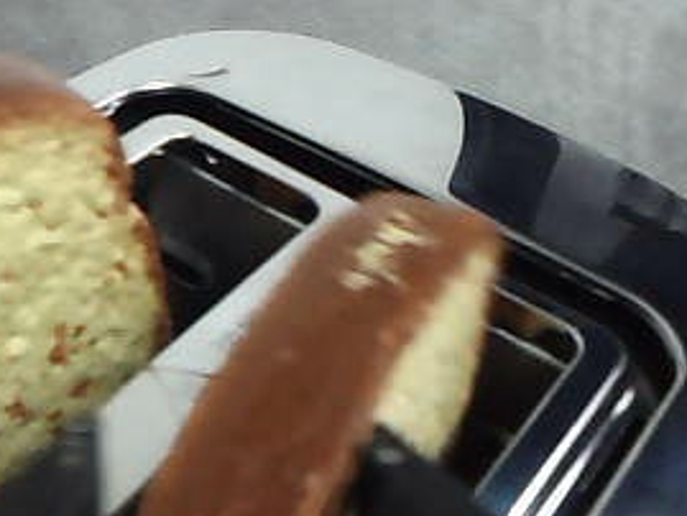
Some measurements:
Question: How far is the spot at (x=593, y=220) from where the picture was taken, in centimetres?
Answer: approximately 22.7 cm

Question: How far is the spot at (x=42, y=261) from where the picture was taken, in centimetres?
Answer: approximately 18.2 cm

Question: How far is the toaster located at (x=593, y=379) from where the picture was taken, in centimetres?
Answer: approximately 19.5 cm

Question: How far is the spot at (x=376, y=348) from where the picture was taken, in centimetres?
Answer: approximately 13.1 cm

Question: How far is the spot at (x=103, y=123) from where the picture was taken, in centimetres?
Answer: approximately 18.6 cm

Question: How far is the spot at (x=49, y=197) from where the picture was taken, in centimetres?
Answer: approximately 17.8 cm

